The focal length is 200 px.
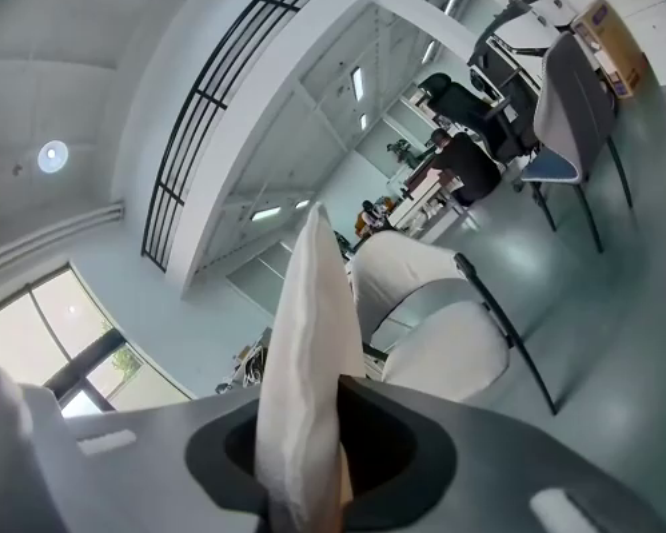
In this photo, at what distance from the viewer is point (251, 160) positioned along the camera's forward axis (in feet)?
9.440

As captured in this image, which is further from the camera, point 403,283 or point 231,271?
point 231,271

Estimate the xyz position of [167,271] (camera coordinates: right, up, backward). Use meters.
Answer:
(-2.976, -0.062, -3.019)

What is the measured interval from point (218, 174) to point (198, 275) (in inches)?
104.80

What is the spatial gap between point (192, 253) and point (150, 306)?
140.5 cm

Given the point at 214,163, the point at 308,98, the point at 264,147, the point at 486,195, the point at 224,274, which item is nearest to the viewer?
the point at 486,195

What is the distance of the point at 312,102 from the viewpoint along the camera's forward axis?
2.618 m

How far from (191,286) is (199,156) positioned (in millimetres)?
2573

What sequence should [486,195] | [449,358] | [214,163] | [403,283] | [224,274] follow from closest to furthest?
[449,358], [403,283], [486,195], [214,163], [224,274]

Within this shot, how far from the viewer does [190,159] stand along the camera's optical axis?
235.0 centimetres

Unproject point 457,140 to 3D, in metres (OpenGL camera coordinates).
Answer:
(1.166, 1.194, -1.576)

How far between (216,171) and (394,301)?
2.543m

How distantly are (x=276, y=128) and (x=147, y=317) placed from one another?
3.790 m

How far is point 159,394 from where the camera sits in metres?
2.147

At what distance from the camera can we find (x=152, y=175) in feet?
8.067

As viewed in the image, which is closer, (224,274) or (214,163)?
(214,163)

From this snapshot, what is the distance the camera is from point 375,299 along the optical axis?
31.69 inches

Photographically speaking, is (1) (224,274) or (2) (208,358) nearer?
(2) (208,358)

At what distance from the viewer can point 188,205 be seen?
2.404 meters

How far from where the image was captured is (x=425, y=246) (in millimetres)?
616

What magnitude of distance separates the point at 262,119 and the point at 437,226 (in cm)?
234.7

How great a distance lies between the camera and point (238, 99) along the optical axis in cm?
178.4

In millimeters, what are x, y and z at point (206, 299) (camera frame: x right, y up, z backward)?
(-2612, -666, -3703)
